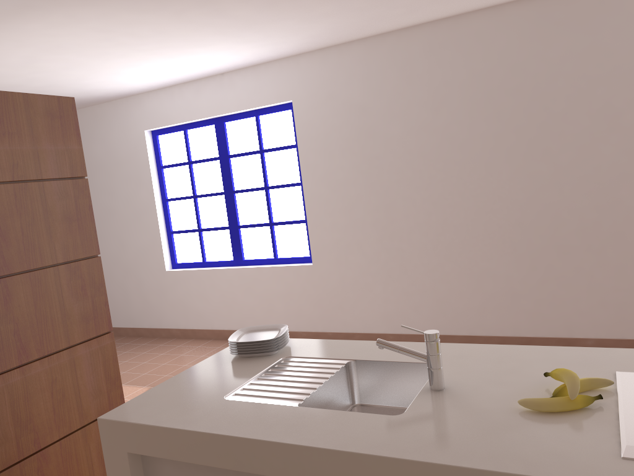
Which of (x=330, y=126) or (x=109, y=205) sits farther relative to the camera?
(x=109, y=205)

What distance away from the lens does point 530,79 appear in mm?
3830

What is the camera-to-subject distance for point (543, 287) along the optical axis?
400cm

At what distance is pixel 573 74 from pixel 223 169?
10.1 feet

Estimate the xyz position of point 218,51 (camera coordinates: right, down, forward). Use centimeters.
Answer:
(-74, -141, 416)

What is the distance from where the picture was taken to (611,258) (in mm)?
3764

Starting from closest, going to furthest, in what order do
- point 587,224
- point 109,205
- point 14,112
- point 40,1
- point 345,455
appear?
point 345,455, point 14,112, point 40,1, point 587,224, point 109,205

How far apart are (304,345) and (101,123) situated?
4.48 meters

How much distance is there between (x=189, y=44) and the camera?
12.7 feet

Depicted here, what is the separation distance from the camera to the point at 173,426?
62.0 inches

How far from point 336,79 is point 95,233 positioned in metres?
2.47

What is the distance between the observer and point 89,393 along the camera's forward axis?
2.71m

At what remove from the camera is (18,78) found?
424 centimetres

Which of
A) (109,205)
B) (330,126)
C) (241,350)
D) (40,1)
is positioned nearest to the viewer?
(241,350)

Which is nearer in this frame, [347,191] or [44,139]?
[44,139]

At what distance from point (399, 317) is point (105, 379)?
2.48 metres

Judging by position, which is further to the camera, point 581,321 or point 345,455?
point 581,321

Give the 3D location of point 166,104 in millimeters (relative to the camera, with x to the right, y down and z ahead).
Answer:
(-1461, -1293, 5322)

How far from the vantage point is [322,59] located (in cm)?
451

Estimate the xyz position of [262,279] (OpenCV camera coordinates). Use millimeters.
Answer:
(-504, 389, 5112)

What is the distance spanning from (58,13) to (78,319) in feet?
5.39

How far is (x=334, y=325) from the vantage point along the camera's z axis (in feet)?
15.9

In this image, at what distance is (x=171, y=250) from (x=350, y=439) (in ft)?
15.2
